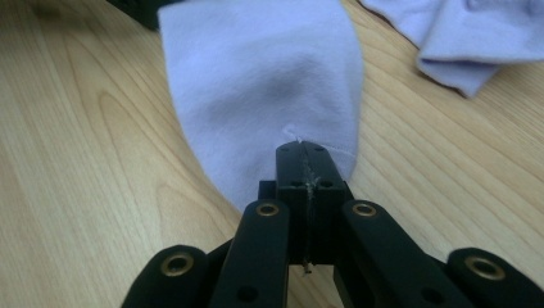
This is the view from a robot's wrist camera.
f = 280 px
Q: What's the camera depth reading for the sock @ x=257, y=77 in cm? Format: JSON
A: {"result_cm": 9.7}
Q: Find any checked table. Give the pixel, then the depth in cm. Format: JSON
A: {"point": null, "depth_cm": null}
